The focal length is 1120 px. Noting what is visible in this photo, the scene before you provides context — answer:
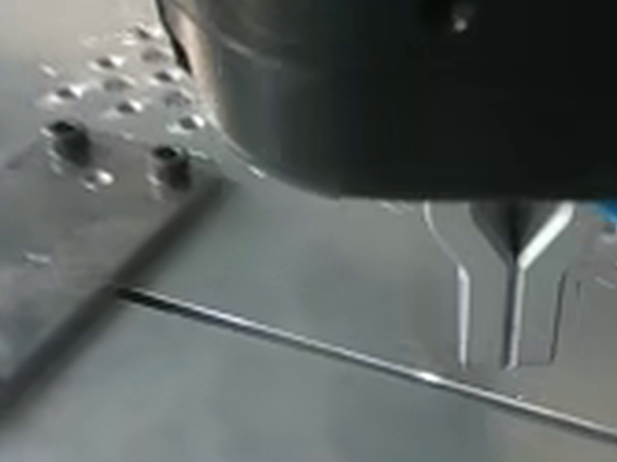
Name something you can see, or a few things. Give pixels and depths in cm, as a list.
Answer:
- dark bolted plate (9, 253): 26.7 cm

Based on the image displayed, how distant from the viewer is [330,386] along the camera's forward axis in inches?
9.10

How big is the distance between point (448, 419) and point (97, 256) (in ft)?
0.305

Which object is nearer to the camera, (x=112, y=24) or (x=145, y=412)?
(x=145, y=412)

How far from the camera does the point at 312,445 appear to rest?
0.715 feet

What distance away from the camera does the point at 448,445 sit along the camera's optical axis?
216mm

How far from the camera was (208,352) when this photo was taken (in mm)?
242

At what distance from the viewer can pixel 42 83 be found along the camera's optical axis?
1.117 feet

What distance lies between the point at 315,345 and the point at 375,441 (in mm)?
31

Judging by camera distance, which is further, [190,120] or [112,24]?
[112,24]

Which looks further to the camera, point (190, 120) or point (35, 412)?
point (190, 120)

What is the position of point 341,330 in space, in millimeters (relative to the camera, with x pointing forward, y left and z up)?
(246, -7, -22)

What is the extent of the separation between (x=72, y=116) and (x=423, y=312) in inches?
5.04

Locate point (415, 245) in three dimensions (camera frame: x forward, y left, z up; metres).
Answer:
(0.269, -0.026, -0.004)

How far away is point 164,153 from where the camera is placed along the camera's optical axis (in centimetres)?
29.2

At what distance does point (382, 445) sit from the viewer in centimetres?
21.7

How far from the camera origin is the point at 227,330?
0.812ft

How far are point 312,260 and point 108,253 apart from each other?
4.7cm
